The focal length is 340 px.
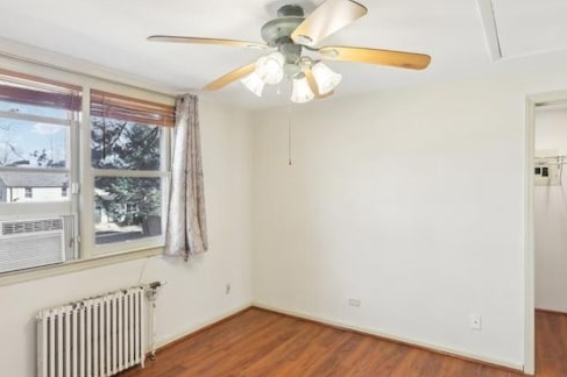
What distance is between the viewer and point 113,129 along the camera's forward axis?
2.86m

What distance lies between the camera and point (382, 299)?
10.7ft

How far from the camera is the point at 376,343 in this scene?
313 centimetres

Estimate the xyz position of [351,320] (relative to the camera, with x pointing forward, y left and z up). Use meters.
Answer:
(3.44, -0.69, -1.33)

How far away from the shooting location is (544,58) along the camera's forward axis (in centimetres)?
233

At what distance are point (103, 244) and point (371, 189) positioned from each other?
2.39 metres

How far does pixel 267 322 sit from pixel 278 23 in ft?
9.78

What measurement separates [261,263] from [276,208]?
697 mm

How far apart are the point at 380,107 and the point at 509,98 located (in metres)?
1.04

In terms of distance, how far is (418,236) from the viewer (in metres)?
3.05

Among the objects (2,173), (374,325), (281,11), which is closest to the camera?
(281,11)

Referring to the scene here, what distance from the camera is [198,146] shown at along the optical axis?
3.25 m

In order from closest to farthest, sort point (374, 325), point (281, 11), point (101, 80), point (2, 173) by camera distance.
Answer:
1. point (281, 11)
2. point (2, 173)
3. point (101, 80)
4. point (374, 325)

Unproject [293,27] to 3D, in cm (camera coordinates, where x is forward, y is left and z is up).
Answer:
(168, -5, 79)

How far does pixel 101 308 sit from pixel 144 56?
1.82 meters

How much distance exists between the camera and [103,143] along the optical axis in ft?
9.15

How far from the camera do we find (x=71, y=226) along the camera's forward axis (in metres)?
2.59

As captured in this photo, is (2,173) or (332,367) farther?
(332,367)

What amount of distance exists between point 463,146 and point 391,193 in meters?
0.73

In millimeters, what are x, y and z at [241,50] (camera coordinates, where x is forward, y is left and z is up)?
(2301, 273, 913)

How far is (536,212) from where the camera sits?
3818 millimetres

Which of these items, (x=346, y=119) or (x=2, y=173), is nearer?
(x=2, y=173)
